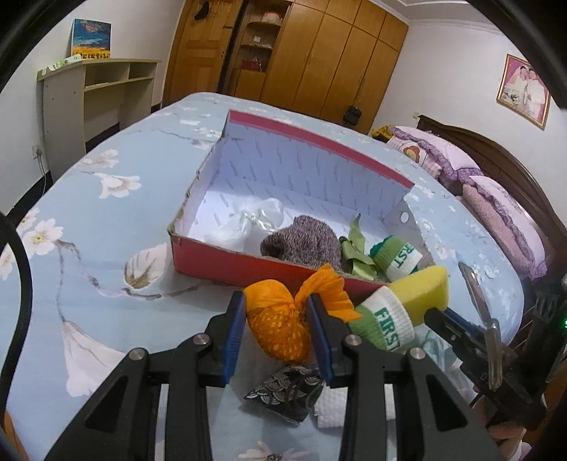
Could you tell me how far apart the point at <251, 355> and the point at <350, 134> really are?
Straight line: 1.325 metres.

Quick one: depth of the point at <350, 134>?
Looks like 1.136 metres.

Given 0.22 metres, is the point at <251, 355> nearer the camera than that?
yep

